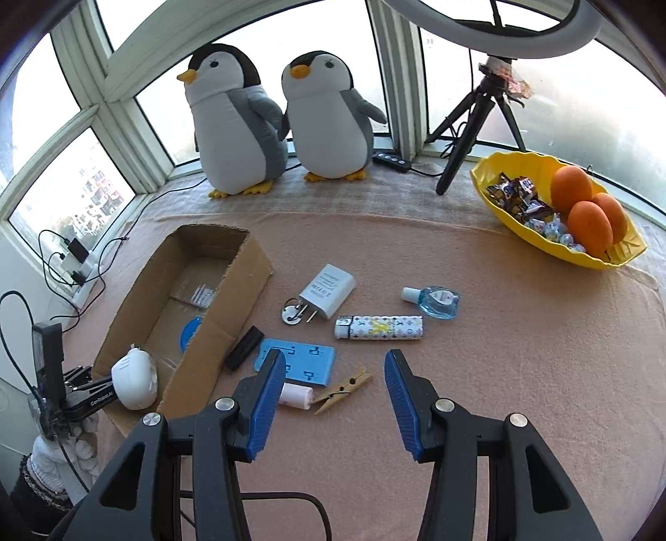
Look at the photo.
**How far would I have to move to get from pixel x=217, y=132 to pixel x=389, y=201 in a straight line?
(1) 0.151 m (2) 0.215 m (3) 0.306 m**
(3) 0.306 m

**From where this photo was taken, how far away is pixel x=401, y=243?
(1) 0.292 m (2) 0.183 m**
(1) 0.292 m

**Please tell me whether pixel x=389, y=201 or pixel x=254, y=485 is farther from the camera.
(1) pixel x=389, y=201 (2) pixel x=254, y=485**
(1) pixel x=389, y=201

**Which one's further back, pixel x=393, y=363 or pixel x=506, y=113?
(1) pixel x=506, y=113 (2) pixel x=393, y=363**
(1) pixel x=506, y=113

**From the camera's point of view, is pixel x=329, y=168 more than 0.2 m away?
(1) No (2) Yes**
(2) Yes

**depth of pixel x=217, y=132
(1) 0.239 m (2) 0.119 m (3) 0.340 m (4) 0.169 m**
(3) 0.340 m

